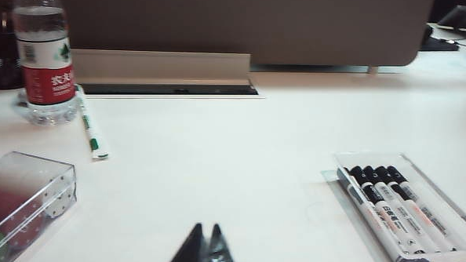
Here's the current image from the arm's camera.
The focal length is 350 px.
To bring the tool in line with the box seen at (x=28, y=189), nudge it left.
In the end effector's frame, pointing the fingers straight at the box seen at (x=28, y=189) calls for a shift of 186 millimeters left and 154 millimeters down.
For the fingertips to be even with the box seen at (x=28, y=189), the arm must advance 179 millimeters.
